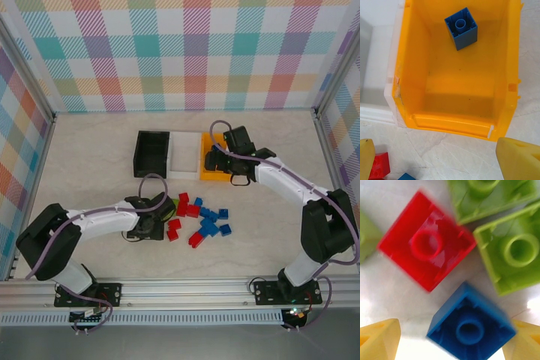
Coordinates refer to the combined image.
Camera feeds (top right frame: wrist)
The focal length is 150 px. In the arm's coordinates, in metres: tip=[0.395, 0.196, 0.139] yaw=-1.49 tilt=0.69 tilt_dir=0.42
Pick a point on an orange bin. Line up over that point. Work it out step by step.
Orange bin: at (456, 124)
Going straight down, the gripper lands at: (454, 132)
Offset right in the image: about 0.005 m
Offset up in the image: about 0.010 m
Image right, in the arm's axes = (cos(yaw), sin(yaw)) = (cos(-1.49), sin(-1.49)) = (0.081, -0.997)
Image up, in the arm's axes = (-sin(yaw), cos(yaw)) = (0.997, 0.081)
Move = offset right * image right + offset up * image up = 0.005 * (0.081, -0.997) + 0.010 * (0.997, 0.081) = (0.010, -0.004) m
Goal = tip + move = (0.395, 0.196) + (0.010, -0.004) = (0.405, 0.192) m
Distance to move = sqrt(0.010^2 + (-0.004)^2) = 0.011 m
Lined up already (within 0.02 m)? 0.011 < 0.02, so yes
